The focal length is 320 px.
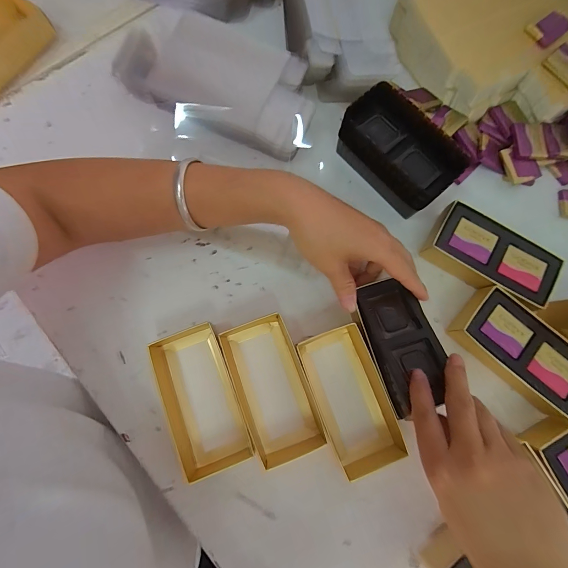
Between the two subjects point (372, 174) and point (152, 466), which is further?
point (372, 174)

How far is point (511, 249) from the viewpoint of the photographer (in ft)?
0.975

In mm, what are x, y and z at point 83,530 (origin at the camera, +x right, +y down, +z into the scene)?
(-123, 151, 194)

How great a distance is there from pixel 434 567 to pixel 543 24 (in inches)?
20.04

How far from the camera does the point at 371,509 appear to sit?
272mm

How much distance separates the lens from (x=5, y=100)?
13.45 inches

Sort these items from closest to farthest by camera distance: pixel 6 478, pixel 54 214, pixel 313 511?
pixel 6 478
pixel 54 214
pixel 313 511

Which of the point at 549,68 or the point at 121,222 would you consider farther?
the point at 549,68

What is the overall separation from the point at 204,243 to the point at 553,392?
341 millimetres

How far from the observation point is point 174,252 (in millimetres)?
315

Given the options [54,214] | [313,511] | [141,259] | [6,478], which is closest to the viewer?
[6,478]

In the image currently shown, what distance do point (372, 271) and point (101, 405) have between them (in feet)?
0.904

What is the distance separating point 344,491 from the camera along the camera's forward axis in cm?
27.3

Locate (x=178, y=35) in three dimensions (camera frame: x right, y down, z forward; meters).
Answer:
(-0.104, -0.246, 0.314)

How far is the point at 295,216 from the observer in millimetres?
226

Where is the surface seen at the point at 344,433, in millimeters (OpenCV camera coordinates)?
(56, 138, 292)

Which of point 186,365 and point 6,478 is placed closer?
point 6,478

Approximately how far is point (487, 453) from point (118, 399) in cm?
28.7

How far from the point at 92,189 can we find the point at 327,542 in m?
0.343

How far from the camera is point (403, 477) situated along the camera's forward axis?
274 millimetres

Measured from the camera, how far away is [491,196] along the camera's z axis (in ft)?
1.134

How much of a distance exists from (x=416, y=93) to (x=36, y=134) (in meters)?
0.424

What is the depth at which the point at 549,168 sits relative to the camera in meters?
0.343
